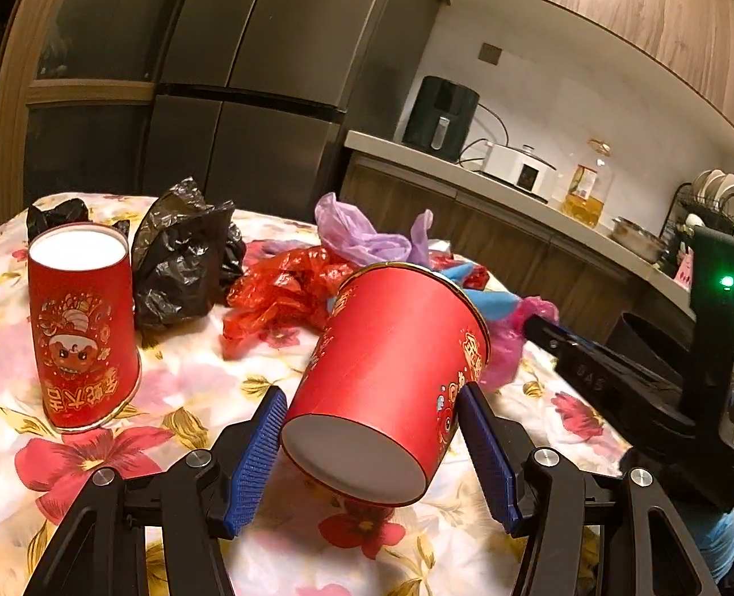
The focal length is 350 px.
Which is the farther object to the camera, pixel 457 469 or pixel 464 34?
pixel 464 34

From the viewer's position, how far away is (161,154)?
96.0 centimetres

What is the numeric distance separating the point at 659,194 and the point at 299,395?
1.793 m

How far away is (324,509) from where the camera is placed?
14.6 centimetres

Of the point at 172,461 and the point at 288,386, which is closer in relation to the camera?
the point at 172,461

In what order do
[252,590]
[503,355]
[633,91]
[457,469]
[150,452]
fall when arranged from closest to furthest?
[252,590] → [150,452] → [457,469] → [503,355] → [633,91]

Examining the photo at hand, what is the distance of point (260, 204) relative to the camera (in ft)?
3.036

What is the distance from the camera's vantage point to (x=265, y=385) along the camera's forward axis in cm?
20.5

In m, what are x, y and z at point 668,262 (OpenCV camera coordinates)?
(1.279, -0.161, 1.046)

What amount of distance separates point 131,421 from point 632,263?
1120 mm

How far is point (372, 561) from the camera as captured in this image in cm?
12.6

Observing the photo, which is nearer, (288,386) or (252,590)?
(252,590)

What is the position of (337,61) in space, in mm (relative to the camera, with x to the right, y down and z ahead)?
(-77, -598, 721)

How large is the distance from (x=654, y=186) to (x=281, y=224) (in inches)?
64.66

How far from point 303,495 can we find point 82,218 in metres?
0.234

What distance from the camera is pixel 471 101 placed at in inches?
43.48

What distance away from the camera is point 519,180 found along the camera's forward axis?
40.63 inches

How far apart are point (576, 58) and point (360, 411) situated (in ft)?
5.589

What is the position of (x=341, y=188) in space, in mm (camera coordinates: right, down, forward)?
(-76, -322, 985)

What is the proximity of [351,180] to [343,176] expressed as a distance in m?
0.040

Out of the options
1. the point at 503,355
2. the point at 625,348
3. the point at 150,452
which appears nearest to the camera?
the point at 150,452

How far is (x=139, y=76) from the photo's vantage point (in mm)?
864

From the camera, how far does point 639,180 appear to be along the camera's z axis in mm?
1141
